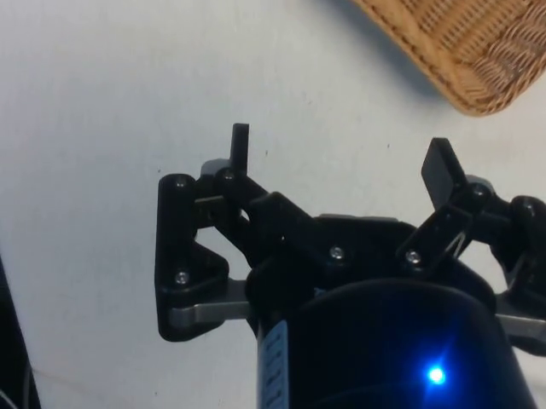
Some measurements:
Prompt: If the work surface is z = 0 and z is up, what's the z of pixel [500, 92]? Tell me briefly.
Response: It's 5.6 centimetres up.

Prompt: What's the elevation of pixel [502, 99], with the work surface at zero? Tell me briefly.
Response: It's 6.2 centimetres up.

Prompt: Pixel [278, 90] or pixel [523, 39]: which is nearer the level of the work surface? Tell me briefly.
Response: Pixel [278, 90] is lower.

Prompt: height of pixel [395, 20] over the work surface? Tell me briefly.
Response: It's 5.0 centimetres up.

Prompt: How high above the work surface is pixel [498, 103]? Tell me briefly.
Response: Its height is 6.1 centimetres.

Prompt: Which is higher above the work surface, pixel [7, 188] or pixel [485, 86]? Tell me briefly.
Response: It's pixel [485, 86].

